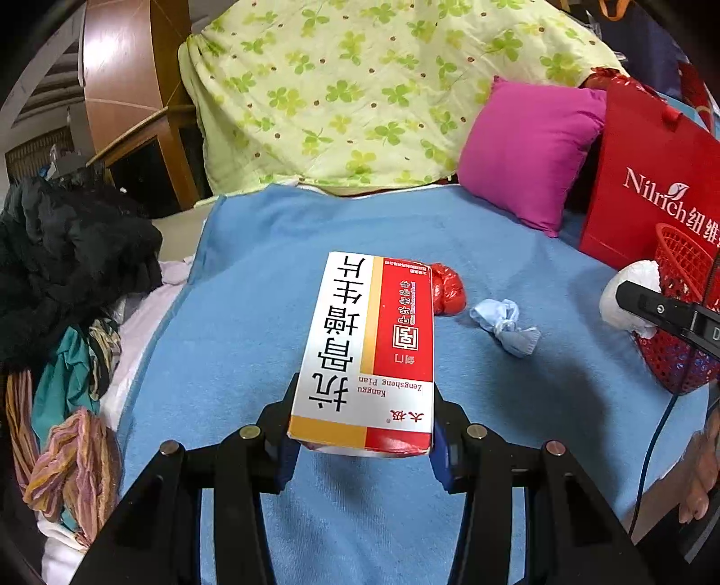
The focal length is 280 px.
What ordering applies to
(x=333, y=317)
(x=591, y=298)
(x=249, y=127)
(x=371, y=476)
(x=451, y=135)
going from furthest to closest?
1. (x=451, y=135)
2. (x=249, y=127)
3. (x=591, y=298)
4. (x=371, y=476)
5. (x=333, y=317)

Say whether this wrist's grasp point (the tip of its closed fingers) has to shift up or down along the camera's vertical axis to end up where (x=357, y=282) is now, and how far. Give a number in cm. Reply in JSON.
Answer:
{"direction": "up", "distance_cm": 4.6}

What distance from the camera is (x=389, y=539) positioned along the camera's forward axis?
0.507 ft

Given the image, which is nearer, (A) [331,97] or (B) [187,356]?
(B) [187,356]

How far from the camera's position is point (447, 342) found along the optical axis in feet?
0.968

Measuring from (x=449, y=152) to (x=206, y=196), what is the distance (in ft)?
3.078

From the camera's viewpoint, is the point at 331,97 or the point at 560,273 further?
the point at 331,97

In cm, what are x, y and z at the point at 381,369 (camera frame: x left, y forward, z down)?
(-0.8, 9.4, 2.1)

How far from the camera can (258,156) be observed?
2.828ft

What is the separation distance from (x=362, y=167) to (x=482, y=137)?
39.0 cm

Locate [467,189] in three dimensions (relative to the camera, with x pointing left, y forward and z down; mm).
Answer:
(-292, 662, -323)

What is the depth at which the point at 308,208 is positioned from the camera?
0.623m

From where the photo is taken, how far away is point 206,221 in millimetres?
588

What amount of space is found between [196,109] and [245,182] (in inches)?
15.83

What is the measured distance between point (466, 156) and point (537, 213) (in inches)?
10.55

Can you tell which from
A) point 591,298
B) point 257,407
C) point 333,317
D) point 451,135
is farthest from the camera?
point 451,135

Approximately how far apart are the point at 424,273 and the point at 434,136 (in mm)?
936

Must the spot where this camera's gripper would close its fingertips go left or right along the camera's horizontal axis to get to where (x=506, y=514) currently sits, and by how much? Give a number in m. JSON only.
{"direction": "right", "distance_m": 0.034}

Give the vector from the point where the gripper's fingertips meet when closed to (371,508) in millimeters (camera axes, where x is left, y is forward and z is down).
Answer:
(-9, 46, 124)

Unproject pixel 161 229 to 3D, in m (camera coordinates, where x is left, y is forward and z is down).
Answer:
(0.617, 0.672, -0.246)

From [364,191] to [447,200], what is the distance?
0.256 m

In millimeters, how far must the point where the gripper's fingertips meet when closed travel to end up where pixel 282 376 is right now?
190

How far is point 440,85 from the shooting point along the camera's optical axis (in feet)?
2.234

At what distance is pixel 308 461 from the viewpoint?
0.216m

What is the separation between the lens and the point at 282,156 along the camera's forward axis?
76.9 centimetres

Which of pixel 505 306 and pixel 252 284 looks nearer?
pixel 505 306

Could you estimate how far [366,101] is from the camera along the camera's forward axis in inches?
30.59
